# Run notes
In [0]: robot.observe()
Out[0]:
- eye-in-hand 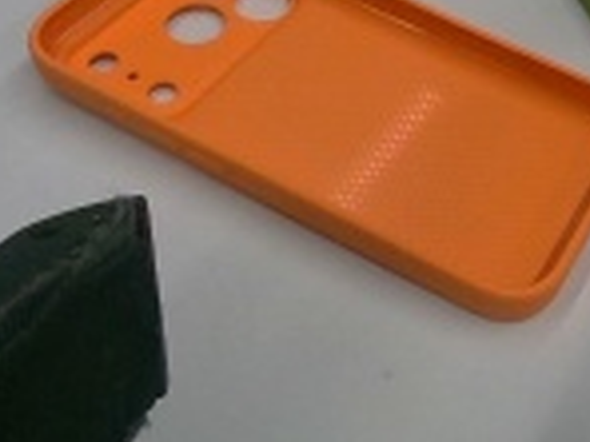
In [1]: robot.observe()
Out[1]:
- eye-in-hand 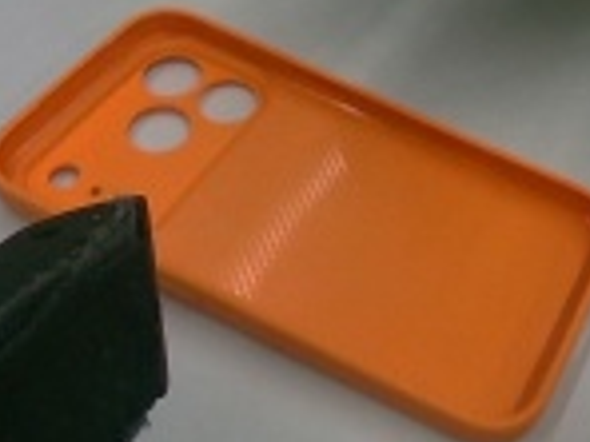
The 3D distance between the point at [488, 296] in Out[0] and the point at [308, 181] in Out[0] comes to 2.2 inches.
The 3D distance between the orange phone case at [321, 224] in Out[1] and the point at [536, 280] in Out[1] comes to 2.3 inches.
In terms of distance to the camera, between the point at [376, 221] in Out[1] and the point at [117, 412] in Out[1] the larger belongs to the point at [376, 221] in Out[1].
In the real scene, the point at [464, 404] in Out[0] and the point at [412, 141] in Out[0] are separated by 2.9 inches, point to point.
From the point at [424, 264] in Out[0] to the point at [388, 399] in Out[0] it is 1.2 inches.
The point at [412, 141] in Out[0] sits 9.0 inches from the camera.
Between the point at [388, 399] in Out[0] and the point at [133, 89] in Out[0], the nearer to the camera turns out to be the point at [388, 399] in Out[0].
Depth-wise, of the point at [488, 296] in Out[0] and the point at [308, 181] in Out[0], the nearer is the point at [488, 296] in Out[0].
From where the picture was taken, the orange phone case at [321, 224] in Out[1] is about 9.2 inches away.
